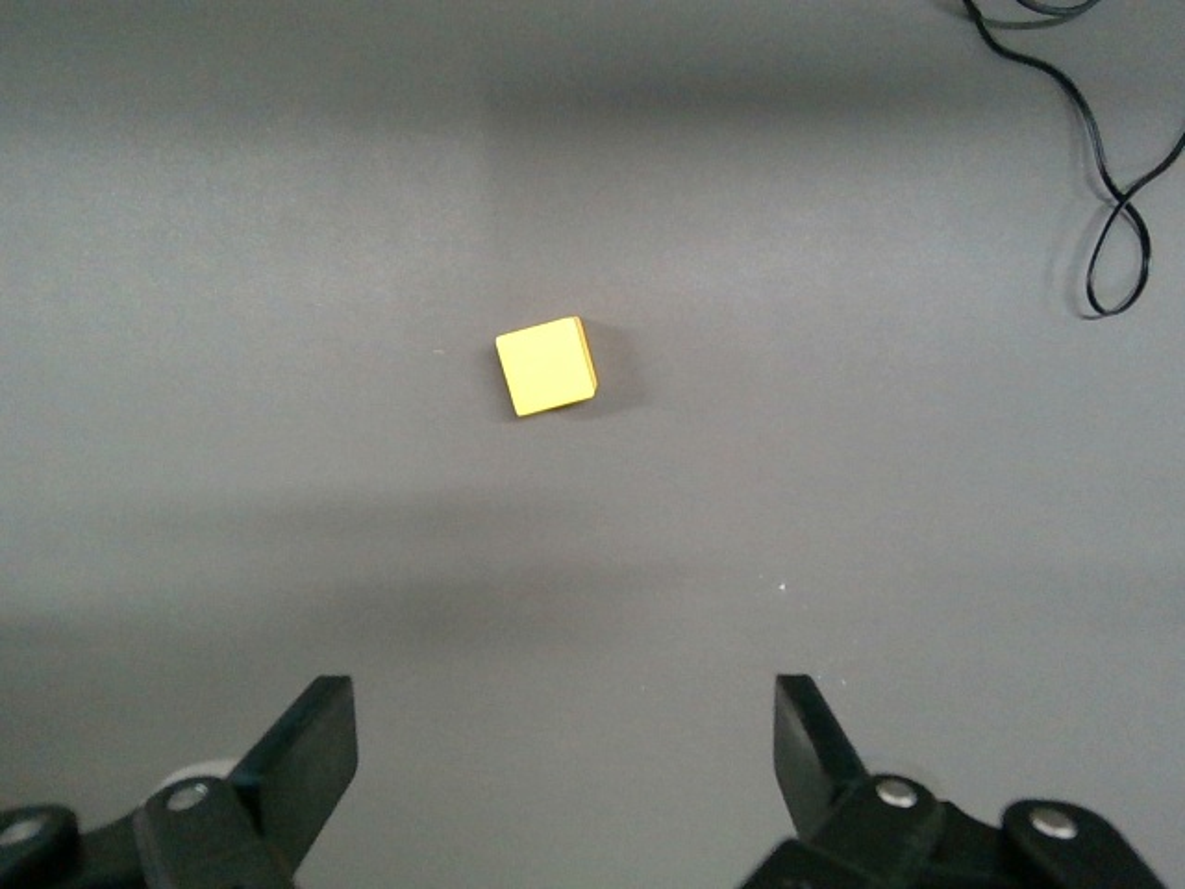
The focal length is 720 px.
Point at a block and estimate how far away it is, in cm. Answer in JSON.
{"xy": [545, 360], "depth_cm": 43.4}
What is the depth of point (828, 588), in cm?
50.5
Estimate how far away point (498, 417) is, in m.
0.490
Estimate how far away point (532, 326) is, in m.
0.478
